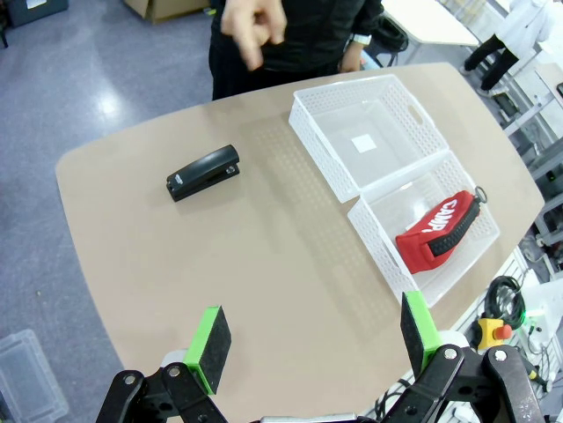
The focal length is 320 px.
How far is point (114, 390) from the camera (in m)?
0.082
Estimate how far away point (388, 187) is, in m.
0.560
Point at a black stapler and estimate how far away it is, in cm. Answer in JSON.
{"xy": [217, 166], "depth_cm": 46.8}
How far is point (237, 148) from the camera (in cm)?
54.6
